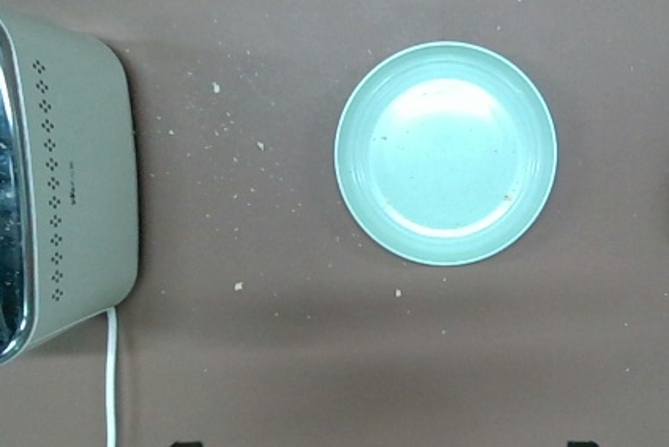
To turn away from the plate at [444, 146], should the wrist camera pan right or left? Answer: Left.
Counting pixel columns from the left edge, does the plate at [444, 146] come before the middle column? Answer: No.
